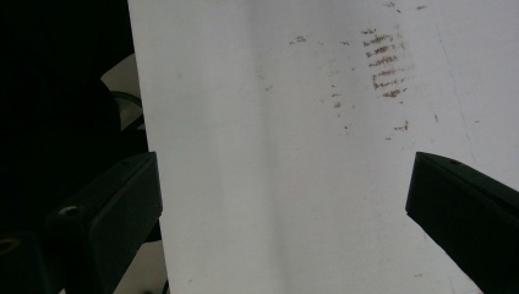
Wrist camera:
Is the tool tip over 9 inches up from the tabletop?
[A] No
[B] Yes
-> A
